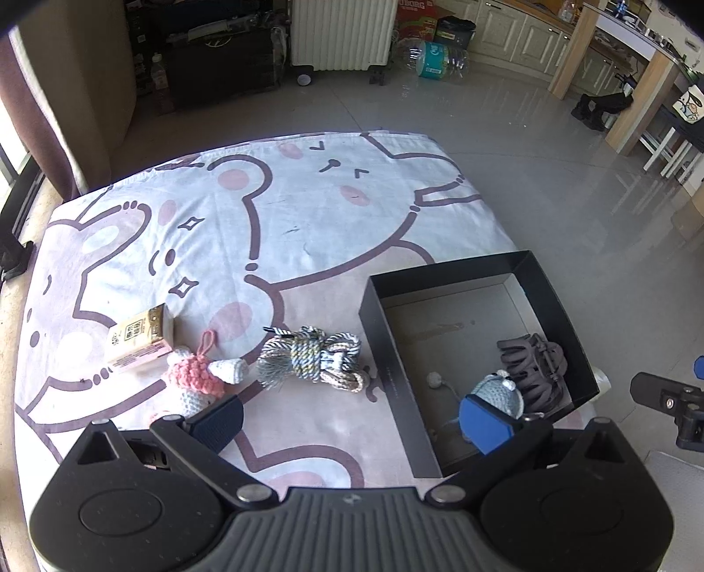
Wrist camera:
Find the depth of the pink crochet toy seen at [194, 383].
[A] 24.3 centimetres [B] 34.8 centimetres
[A] 24.3 centimetres
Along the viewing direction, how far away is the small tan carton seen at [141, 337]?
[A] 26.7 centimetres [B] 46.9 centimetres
[A] 26.7 centimetres
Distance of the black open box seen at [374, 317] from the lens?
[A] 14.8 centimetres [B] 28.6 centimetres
[B] 28.6 centimetres
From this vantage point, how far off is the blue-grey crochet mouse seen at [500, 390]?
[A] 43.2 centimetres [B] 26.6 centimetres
[B] 26.6 centimetres
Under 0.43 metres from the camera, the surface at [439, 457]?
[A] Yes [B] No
[A] Yes
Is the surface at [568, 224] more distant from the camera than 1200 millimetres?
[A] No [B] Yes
[A] No
